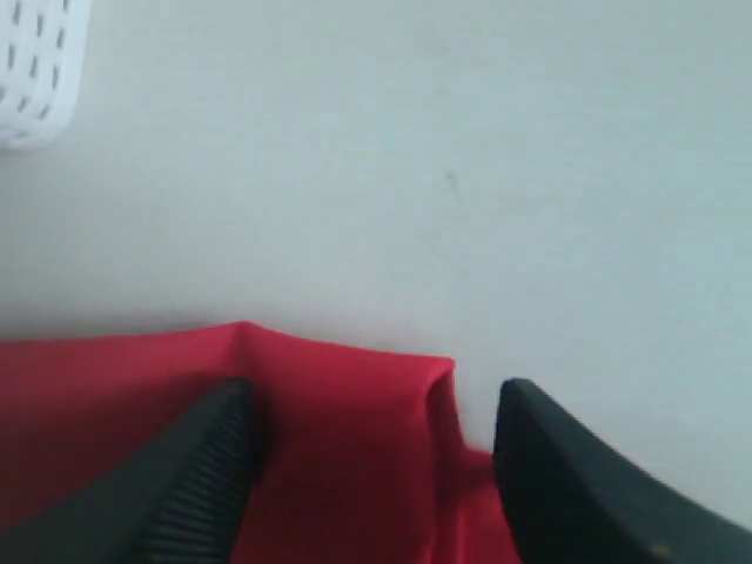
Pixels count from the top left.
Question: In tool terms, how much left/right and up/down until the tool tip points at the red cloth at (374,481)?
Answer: Adjust 1 mm left and 11 mm down.

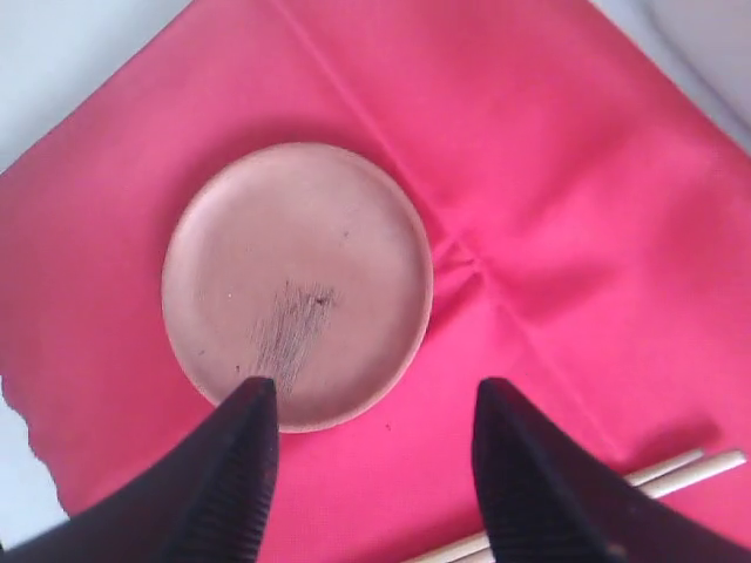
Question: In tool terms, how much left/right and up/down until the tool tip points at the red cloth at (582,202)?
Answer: Adjust 100 mm right and 2 mm up.

